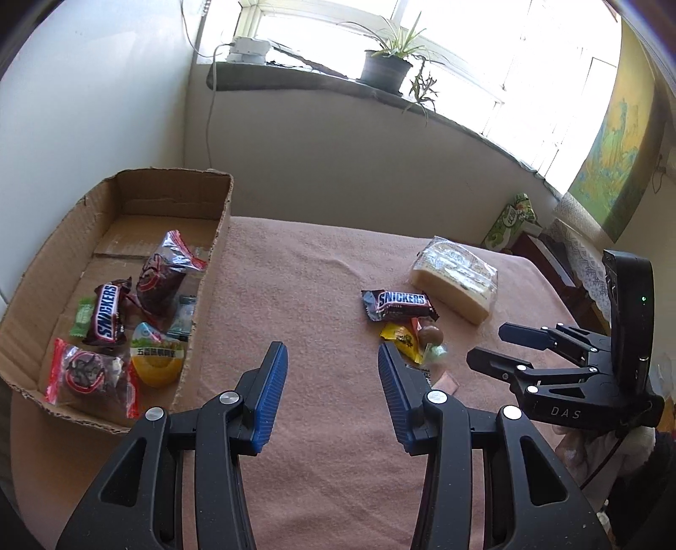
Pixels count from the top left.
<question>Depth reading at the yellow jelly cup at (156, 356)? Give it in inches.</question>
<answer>Close to 5.3 inches.</answer>
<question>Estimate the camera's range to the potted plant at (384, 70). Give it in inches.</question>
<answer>It's roughly 20.0 inches from the lens.</answer>
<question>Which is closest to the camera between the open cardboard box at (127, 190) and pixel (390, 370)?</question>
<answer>Pretty sure it's pixel (390, 370).</answer>
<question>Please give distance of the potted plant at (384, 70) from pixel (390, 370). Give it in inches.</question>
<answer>Just about 28.8 inches.</answer>
